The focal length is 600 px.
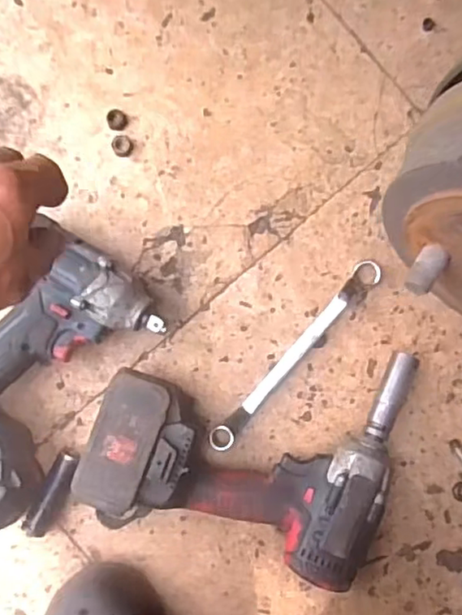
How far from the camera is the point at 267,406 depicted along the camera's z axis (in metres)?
0.539

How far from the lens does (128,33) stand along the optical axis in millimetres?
599

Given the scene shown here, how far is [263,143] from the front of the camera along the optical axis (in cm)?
57.8

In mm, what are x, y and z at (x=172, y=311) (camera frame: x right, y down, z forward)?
(-52, 6, 556)

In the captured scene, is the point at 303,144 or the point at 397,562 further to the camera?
the point at 303,144

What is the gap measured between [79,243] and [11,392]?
0.150m

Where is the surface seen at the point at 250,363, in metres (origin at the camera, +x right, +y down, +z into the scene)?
(0.019, 0.054, 0.547)

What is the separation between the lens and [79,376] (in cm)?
55.2

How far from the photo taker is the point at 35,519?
51.4 centimetres

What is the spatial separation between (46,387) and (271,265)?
23.1cm

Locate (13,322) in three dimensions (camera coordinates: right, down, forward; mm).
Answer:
(-177, 16, 511)

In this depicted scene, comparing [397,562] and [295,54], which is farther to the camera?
[295,54]

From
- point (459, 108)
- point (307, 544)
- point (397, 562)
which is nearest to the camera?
point (459, 108)

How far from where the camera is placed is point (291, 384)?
542 millimetres

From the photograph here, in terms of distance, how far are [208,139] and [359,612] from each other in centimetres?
45.3

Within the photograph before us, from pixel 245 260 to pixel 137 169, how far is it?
129 millimetres

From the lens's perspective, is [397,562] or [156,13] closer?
[397,562]

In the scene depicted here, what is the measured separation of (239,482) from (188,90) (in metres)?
0.360

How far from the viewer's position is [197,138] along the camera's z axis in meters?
0.582

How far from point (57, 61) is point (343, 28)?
265 mm

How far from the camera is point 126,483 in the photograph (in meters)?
0.460

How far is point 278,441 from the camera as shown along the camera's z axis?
0.533 m

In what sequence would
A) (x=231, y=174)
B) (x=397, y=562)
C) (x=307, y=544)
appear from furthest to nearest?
(x=231, y=174), (x=397, y=562), (x=307, y=544)
